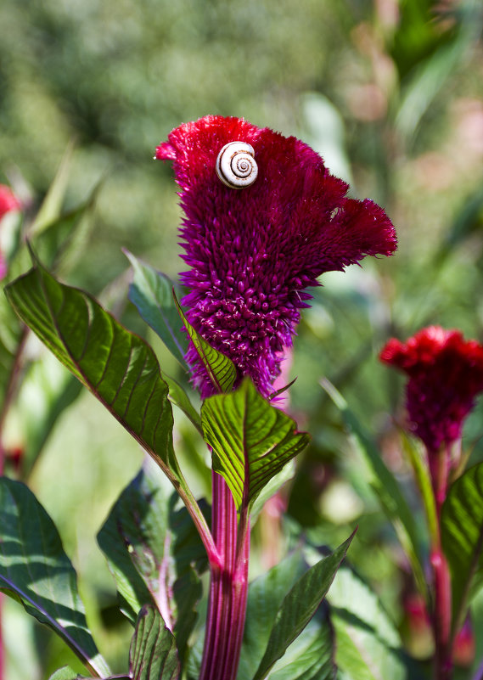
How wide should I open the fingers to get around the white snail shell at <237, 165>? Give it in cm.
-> 1.4cm.
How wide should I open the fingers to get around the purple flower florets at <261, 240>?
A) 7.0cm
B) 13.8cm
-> A) 7.0cm
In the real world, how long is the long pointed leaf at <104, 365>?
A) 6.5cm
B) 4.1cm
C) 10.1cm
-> C) 10.1cm
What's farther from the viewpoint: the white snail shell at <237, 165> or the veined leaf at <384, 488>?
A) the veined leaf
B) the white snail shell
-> A) the veined leaf
